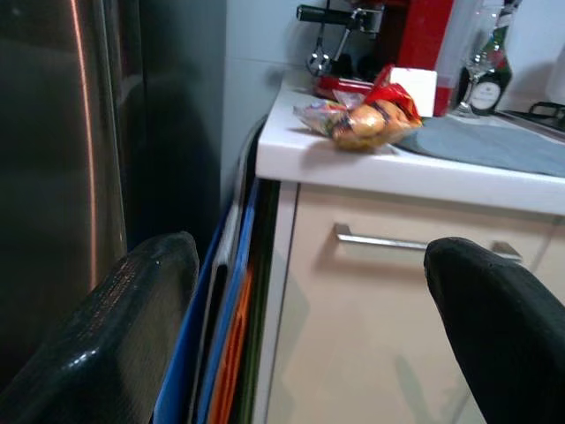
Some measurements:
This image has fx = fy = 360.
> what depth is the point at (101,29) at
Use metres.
~0.27m
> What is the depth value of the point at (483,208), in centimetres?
~39cm
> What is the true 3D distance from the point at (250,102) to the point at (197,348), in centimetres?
~65cm
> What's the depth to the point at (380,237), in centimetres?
~41cm
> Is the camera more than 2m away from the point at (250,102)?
no
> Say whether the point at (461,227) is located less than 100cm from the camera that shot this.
yes
